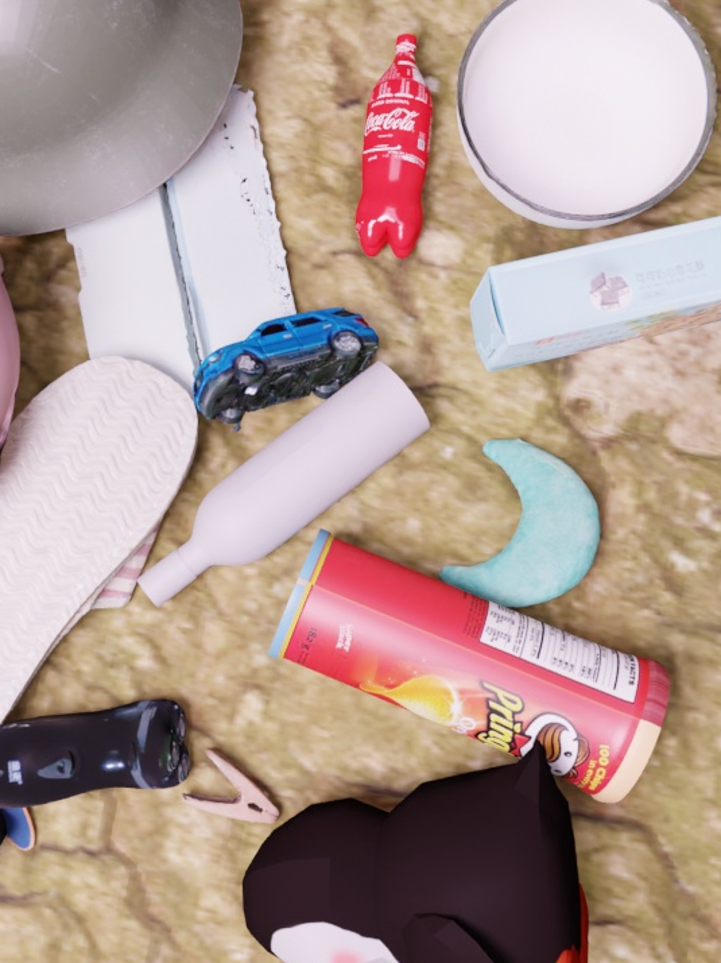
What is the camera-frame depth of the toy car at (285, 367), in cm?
73.7
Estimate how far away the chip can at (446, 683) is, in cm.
71.6
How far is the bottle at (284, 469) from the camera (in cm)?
74.4
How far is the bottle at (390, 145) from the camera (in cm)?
77.6
